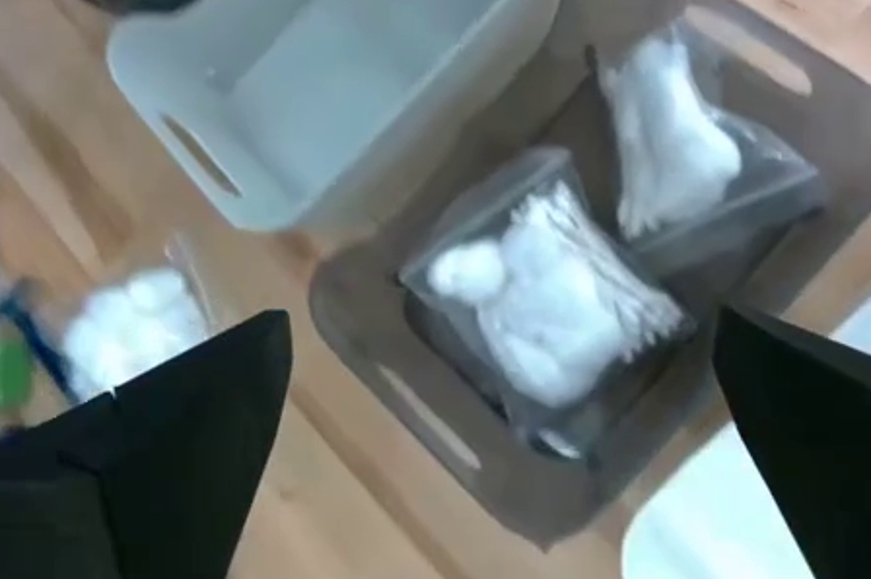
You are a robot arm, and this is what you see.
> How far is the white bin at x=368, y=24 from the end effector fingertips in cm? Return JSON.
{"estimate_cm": 28.8}
